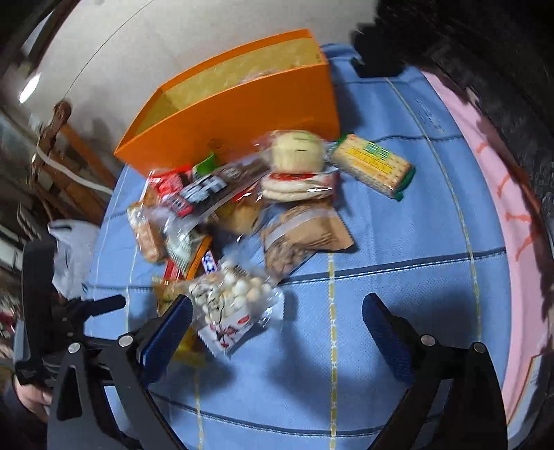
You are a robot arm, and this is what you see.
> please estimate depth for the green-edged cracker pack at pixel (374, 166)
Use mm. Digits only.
206
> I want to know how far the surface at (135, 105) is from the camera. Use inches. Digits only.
16.7
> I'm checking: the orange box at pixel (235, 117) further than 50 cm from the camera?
nope
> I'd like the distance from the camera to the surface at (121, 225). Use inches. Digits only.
13.9
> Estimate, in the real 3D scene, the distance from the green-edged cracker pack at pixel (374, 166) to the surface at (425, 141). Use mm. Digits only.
105
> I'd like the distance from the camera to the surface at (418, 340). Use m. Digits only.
0.066
